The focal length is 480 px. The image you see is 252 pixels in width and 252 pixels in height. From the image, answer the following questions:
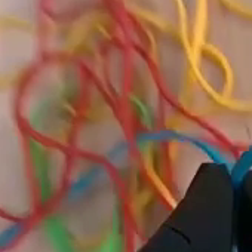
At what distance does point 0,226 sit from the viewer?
0.182m

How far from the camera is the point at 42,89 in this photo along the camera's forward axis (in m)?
0.193

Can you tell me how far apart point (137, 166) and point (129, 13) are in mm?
61

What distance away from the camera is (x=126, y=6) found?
7.55 inches

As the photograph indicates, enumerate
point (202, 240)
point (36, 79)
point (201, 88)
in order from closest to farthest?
point (202, 240) → point (201, 88) → point (36, 79)

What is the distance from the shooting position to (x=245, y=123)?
0.166 m

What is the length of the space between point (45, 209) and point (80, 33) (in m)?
0.069

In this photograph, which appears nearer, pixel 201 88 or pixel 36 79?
pixel 201 88

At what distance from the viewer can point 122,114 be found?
178mm

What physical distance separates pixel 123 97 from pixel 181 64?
0.081ft

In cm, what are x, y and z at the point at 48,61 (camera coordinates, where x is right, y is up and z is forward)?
(-3.0, 2.6, 19.6)

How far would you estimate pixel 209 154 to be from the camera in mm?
166

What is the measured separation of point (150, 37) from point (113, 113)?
3.3 cm

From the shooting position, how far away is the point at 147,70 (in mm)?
181

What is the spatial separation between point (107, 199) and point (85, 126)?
0.094ft

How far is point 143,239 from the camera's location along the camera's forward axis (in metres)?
0.165

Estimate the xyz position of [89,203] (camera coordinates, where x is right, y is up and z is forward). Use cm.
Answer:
(-1.2, -2.7, 17.4)

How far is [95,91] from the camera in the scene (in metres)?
0.184

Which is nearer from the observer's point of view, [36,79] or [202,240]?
[202,240]

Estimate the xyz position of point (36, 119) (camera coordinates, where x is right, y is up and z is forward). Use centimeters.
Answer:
(-3.3, 0.3, 19.0)

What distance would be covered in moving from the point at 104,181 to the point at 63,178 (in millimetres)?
15

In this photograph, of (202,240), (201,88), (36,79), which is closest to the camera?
(202,240)
